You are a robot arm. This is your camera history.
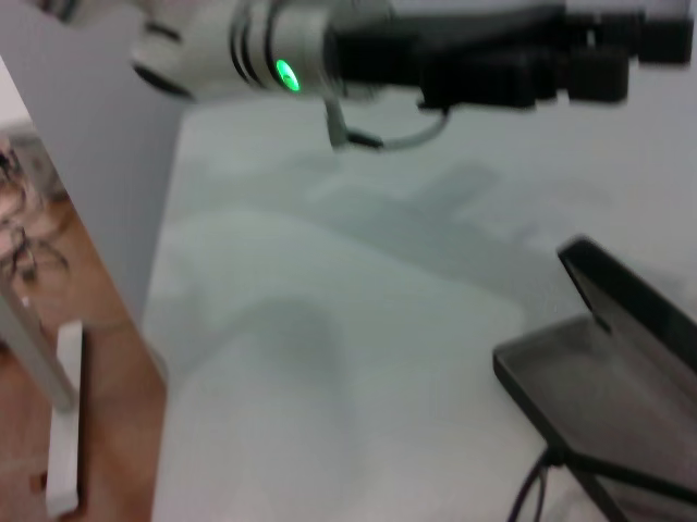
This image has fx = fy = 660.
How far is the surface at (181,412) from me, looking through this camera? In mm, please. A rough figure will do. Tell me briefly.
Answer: Close to 392 millimetres.
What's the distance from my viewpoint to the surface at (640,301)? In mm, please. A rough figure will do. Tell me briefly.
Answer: About 337 millimetres from the camera.
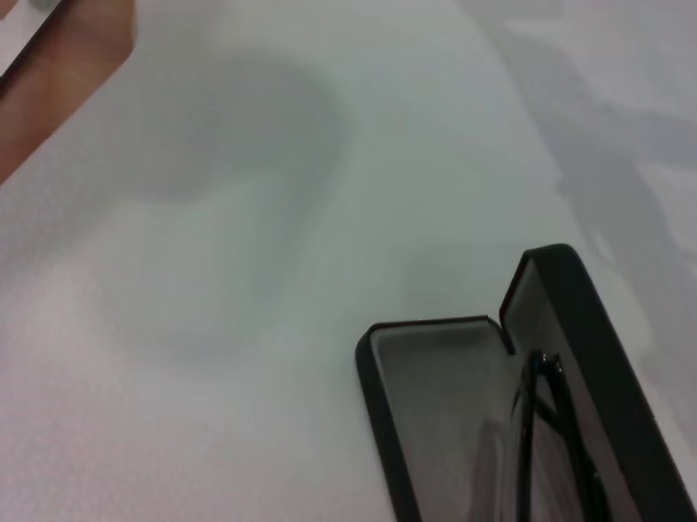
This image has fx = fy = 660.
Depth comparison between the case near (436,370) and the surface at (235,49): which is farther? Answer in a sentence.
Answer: The farther one is the surface at (235,49).
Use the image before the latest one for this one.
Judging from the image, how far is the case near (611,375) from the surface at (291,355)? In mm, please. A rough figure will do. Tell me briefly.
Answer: Approximately 190 millimetres.
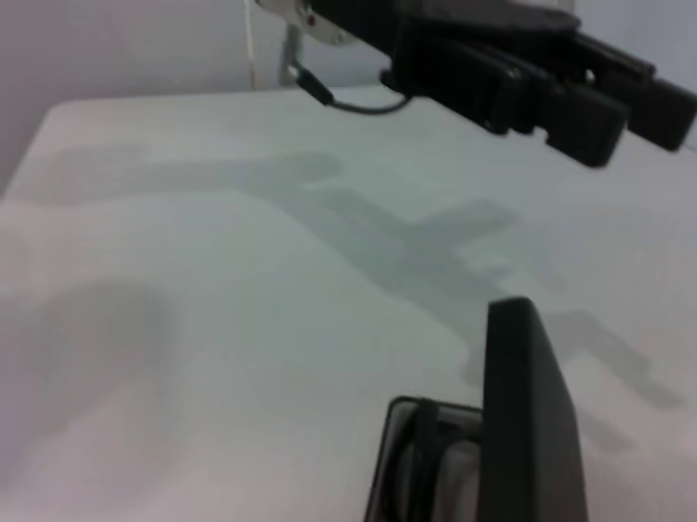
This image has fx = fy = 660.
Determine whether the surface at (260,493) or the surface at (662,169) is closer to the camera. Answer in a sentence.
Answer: The surface at (260,493) is closest.
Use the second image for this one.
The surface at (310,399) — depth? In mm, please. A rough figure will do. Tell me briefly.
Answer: 261 millimetres, roughly.
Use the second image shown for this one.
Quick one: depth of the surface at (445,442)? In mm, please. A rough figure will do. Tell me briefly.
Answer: Estimated at 258 millimetres.
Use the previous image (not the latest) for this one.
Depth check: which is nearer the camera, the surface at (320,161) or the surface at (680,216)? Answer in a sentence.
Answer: That would be the surface at (320,161).
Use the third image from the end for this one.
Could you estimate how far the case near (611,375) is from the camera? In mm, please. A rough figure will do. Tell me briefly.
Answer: About 371 millimetres from the camera.
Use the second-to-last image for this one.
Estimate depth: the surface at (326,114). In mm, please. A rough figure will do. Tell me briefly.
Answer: Maybe 343 millimetres.
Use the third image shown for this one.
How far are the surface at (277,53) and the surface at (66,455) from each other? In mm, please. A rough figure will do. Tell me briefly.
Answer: 549 millimetres or so.
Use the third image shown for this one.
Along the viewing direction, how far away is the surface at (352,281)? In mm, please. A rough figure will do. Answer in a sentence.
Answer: I'd say 437 millimetres.
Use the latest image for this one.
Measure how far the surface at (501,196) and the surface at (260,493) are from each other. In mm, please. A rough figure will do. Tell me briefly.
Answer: Somewhere around 346 millimetres.
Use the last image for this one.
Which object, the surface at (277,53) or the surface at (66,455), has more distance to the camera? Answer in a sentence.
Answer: The surface at (277,53) is deeper.
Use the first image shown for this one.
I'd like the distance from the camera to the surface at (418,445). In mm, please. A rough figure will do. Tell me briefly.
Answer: Maybe 355 millimetres.
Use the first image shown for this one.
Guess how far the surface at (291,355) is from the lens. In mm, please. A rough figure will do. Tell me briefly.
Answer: About 418 millimetres from the camera.
